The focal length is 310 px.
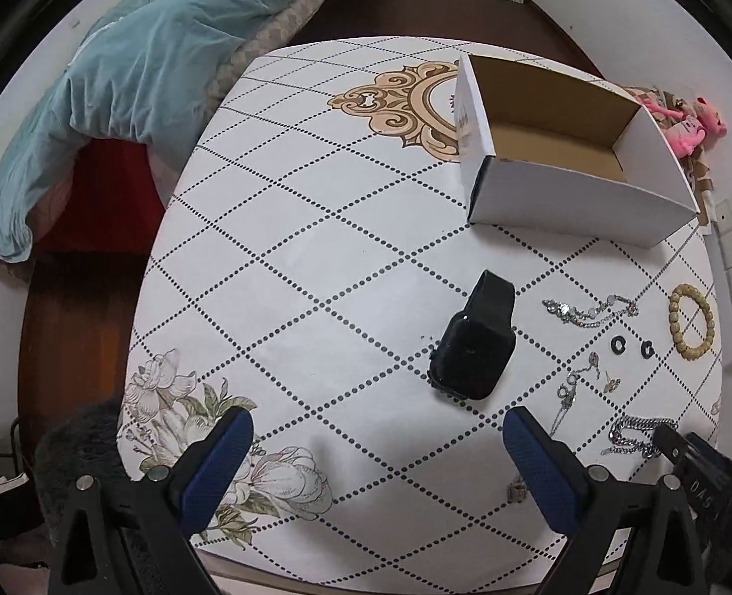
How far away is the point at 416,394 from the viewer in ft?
0.573

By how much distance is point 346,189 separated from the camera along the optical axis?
0.222 meters

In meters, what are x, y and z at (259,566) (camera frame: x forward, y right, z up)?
(0.147, -0.082, -0.194)

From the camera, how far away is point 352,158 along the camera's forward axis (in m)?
0.231

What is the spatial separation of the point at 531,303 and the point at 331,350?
0.444ft

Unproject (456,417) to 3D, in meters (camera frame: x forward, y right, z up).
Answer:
(0.167, 0.055, -0.072)

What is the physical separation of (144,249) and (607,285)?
2.302 feet

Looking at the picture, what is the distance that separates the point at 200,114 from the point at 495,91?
313 mm

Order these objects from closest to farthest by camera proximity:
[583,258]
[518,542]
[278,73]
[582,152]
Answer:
[518,542], [583,258], [582,152], [278,73]

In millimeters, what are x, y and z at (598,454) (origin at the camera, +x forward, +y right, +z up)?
(144, 161, -105)

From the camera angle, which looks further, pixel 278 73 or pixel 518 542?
pixel 278 73

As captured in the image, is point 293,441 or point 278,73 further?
point 278,73

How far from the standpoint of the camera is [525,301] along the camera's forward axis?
18.2 centimetres

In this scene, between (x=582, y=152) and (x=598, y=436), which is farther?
(x=582, y=152)

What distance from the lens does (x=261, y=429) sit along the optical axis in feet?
0.584

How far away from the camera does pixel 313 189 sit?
0.742ft

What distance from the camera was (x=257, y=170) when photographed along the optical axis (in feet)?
0.791

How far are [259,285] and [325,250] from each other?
53mm

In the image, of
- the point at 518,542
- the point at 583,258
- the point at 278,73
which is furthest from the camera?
the point at 278,73

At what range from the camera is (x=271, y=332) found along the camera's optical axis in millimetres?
196

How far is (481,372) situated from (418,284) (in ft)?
0.257

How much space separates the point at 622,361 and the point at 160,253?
15.33 inches

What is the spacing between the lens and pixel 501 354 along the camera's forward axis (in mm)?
131
